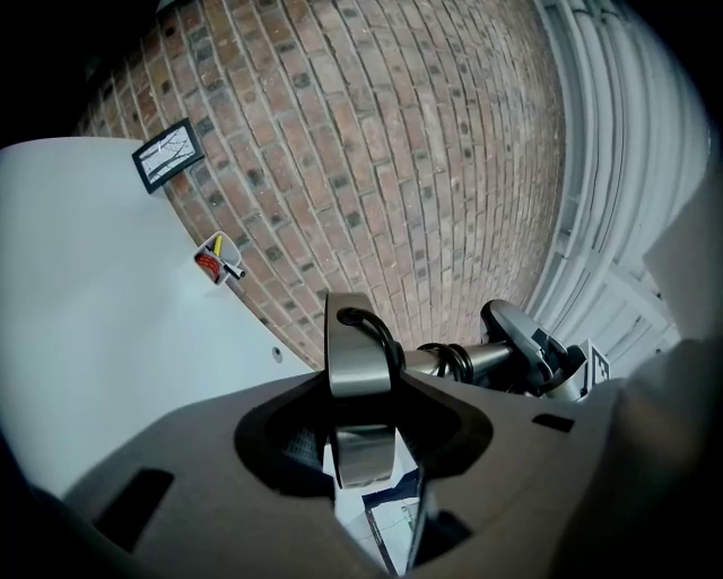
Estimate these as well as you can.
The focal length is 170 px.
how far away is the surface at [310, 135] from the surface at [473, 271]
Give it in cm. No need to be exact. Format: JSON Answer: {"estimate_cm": 80}
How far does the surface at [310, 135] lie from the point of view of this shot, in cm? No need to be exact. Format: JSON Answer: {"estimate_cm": 29}
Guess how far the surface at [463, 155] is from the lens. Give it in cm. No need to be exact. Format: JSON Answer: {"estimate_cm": 40}
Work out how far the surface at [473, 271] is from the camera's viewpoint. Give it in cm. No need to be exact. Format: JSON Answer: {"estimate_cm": 71}
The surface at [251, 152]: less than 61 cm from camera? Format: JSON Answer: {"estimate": true}
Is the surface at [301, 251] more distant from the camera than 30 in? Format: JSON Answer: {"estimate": false}
